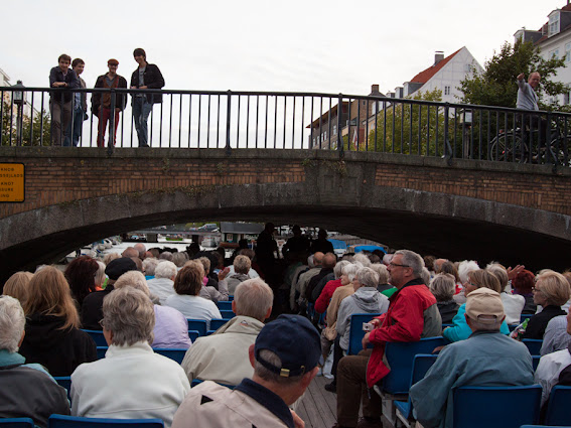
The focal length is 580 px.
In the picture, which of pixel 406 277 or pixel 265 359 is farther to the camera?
pixel 406 277

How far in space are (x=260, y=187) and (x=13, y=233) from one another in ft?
14.6

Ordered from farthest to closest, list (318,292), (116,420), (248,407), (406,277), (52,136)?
(52,136), (318,292), (406,277), (116,420), (248,407)

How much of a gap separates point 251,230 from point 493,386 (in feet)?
103

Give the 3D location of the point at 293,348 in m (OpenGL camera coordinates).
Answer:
(0.03, -0.47, -2.02)

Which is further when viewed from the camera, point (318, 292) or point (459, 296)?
point (318, 292)

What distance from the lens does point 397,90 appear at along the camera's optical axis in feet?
226

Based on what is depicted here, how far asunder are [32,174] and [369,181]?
621cm

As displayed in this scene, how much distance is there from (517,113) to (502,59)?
16387 mm

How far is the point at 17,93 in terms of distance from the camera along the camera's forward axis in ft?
33.7

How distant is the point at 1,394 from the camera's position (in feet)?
9.17

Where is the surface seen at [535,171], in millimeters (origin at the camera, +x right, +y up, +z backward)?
(5046, 855, -11829)

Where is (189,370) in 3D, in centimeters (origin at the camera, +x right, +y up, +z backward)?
(-58, -94, -347)

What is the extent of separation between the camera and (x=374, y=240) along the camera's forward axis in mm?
23384

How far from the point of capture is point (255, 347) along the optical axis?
206 cm

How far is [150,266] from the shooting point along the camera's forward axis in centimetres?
852

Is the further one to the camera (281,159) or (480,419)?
(281,159)

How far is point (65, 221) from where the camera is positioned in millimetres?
10242

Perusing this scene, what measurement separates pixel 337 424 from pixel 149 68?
8.23m

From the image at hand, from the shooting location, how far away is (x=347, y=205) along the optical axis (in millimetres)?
11288

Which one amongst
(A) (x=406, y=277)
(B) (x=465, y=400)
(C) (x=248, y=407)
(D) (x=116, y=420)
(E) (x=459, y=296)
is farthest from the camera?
(E) (x=459, y=296)

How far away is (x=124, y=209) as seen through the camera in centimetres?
1041

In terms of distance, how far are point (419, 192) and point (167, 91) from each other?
518cm
